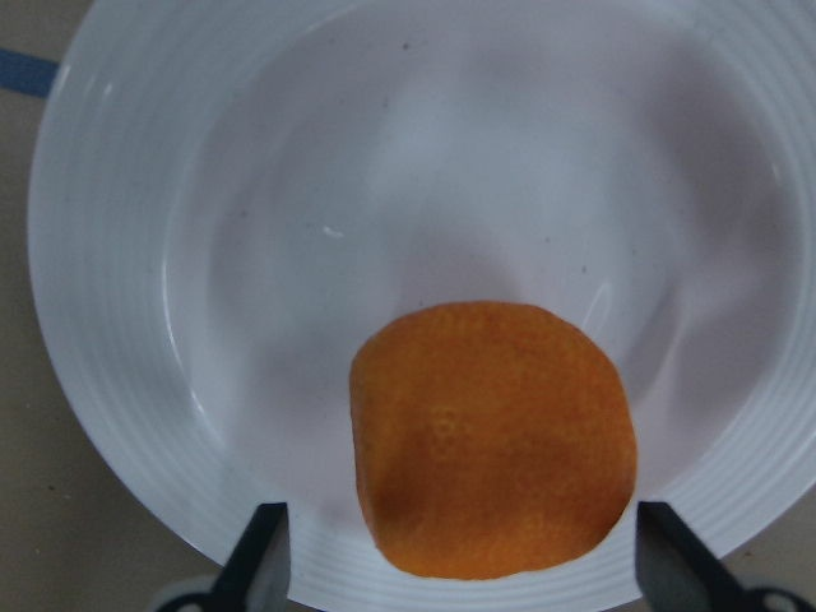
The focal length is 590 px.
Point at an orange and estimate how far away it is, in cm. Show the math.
Pixel: (497, 451)
Edges: (355, 450), (631, 427)
Apparent size = √((631 - 355)² + (450 - 427)²) = 277 px
Physical size ≈ 6.5 cm
Distance from the camera = focal length · physical size / apparent size = 590 · 6.5 / 277 = 13.8 cm
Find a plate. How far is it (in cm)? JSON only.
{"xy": [268, 179], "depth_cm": 15.3}
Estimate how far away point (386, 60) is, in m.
0.139
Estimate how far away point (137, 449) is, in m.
0.172
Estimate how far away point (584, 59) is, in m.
0.139
